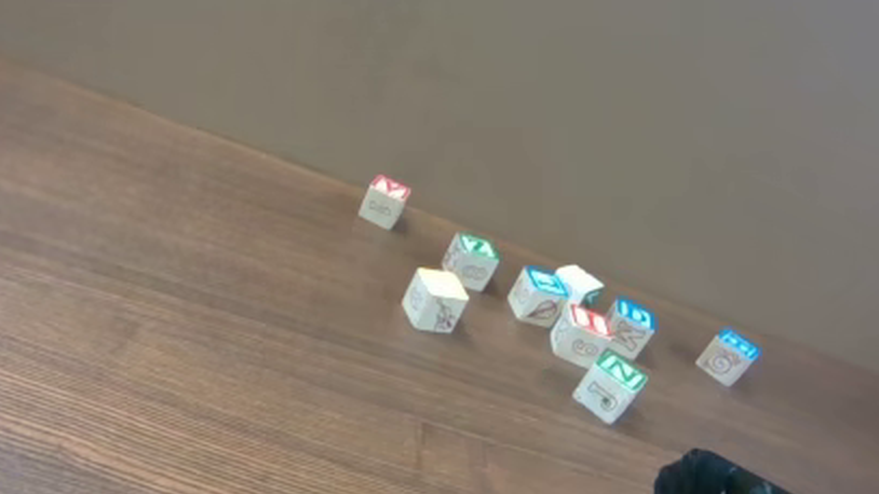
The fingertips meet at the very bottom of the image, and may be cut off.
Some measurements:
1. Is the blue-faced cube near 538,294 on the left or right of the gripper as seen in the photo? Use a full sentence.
To center on the blue-faced cube near 538,294, the arm must translate right.
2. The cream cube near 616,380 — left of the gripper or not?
No
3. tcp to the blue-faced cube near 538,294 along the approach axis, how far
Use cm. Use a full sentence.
Along where the gripper points, the separation between its tips and the blue-faced cube near 538,294 is 37.4 cm.
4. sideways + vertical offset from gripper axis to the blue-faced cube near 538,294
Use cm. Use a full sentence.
The in-plane displacement from the gripper axis to the blue-faced cube near 538,294 amounts to 14.7 cm right and 18.9 cm down.
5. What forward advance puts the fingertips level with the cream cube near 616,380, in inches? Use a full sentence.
Depth-wise, along the approach, the cream cube near 616,380 lies in front of the fingers by 11.4 in.
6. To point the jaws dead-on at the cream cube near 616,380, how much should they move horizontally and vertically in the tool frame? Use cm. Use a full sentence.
The in-plane displacement from the gripper axis to the cream cube near 616,380 amounts to 17.7 cm right and 20.2 cm down.
